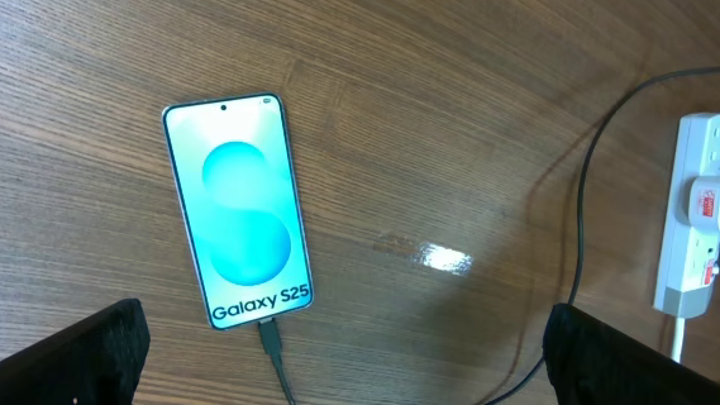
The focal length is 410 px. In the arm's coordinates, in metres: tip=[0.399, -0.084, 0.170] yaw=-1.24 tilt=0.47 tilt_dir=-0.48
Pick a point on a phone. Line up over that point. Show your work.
Phone: at (228, 133)
Going straight down, the gripper lands at: (256, 193)
Error right in the picture ≈ -0.015 m
Error up in the picture ≈ 0.038 m
Picture right, in the arm's axes = (cos(yaw), sin(yaw)) = (cos(-1.24), sin(-1.24)) = (0.325, -0.946)
Picture up, in the arm's axes = (-sin(yaw), cos(yaw)) = (0.946, 0.325)
Move = error right * picture right + error up * picture up = -0.015 * (0.325, -0.946) + 0.038 * (0.946, 0.325) = (0.031, 0.027) m
Goal = tip + move = (0.399, -0.084) + (0.031, 0.027) = (0.430, -0.057) m
Length of the move = sqrt(0.031^2 + 0.027^2) = 0.041 m
Already lined up (within 0.02 m)? 0.041 >= 0.02, so no
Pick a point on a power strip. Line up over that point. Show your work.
Power strip: at (709, 130)
Going straight down, the gripper lands at: (256, 193)
Error right in the picture ≈ 0.413 m
Error up in the picture ≈ 0.041 m
Picture right, in the arm's axes = (cos(yaw), sin(yaw)) = (cos(-1.24), sin(-1.24)) = (0.325, -0.946)
Picture up, in the arm's axes = (-sin(yaw), cos(yaw)) = (0.946, 0.325)
Move = error right * picture right + error up * picture up = 0.413 * (0.325, -0.946) + 0.041 * (0.946, 0.325) = (0.173, -0.377) m
Goal = tip + move = (0.399, -0.084) + (0.173, -0.377) = (0.572, -0.461) m
Length of the move = sqrt(0.173^2 + (-0.377)^2) = 0.415 m
Already lined up (within 0.02 m)? 0.415 >= 0.02, so no
